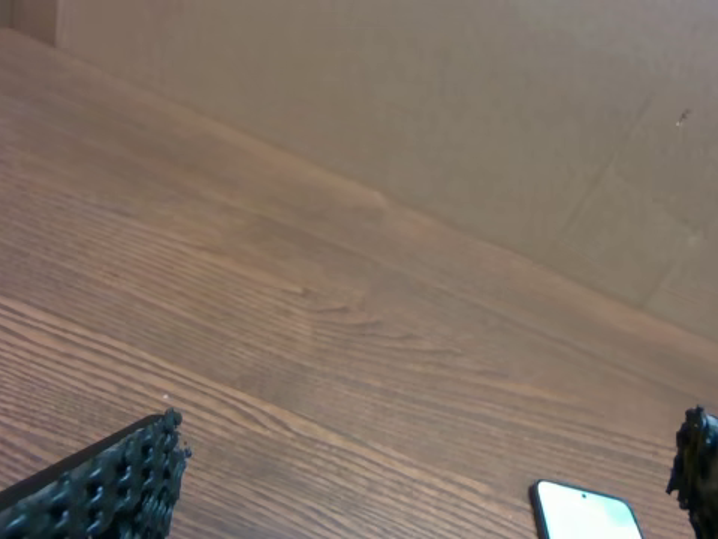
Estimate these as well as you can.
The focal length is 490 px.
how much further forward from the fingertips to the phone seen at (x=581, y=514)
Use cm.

14.0 centimetres

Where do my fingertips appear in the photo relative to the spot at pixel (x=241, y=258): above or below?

below

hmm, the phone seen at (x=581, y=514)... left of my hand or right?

right

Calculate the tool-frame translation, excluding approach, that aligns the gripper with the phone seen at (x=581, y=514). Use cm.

right by 10.8 centimetres; down by 20.6 centimetres

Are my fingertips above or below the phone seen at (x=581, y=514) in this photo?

above

